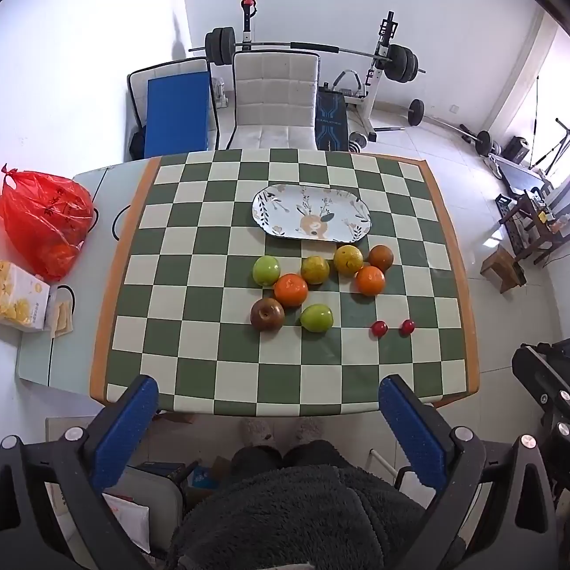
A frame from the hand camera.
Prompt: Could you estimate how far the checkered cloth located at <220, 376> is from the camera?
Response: 48.1 centimetres

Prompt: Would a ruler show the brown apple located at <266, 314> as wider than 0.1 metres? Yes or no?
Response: no

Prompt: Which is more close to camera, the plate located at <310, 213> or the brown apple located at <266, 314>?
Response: the brown apple

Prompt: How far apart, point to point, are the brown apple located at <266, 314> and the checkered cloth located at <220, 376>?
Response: 14.8 centimetres

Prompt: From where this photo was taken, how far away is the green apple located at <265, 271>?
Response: 50.0 centimetres

